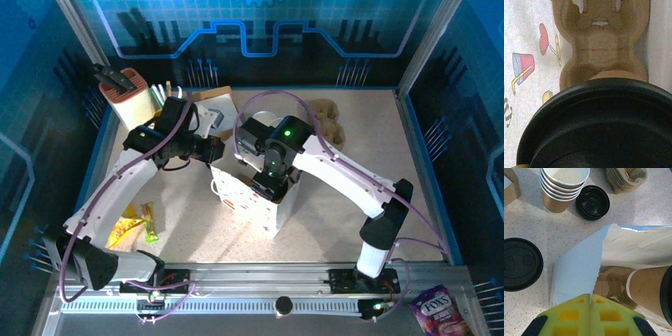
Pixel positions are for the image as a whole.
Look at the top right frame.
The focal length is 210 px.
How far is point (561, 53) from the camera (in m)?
0.281
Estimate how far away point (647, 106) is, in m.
0.083
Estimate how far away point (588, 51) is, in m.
0.241
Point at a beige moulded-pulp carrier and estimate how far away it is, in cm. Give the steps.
Pixel: (600, 29)
Edge pixels: (558, 30), (645, 30)
Size in the image = 645 - 558 = 87 px
Actual size ≈ 9.9 cm
Depth = focal length * actual size / size in the image = 210 * 9.9 / 87 = 23.9 cm
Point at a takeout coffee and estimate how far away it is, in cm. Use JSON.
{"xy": [613, 157], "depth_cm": 7.4}
